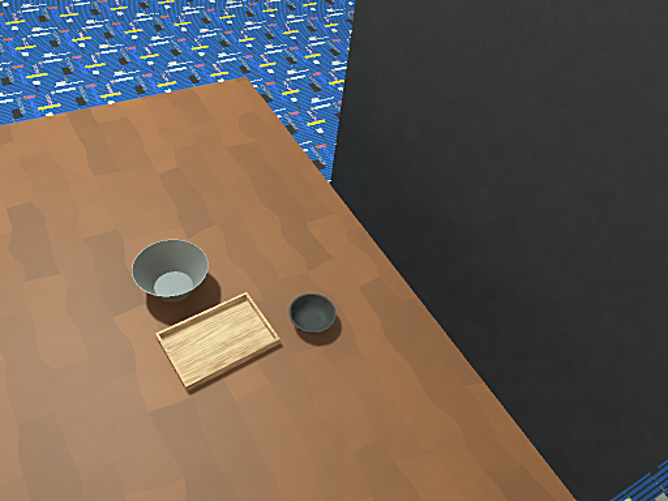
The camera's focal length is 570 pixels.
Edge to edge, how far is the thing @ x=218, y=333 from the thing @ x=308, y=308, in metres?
0.03
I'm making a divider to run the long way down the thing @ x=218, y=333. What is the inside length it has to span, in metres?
0.16
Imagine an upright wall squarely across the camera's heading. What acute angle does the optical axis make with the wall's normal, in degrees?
48
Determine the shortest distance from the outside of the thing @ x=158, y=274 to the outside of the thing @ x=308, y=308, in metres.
0.15
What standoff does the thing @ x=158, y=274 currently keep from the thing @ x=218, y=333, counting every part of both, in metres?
0.04
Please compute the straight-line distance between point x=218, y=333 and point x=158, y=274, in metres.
0.16
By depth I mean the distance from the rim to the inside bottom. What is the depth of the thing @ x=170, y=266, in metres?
0.05
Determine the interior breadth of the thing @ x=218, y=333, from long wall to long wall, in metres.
0.10
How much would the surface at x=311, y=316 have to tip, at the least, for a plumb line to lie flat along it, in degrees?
88
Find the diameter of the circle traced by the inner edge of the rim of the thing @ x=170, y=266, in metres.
0.12
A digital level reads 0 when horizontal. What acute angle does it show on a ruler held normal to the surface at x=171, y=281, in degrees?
90
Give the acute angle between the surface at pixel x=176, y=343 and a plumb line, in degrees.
90
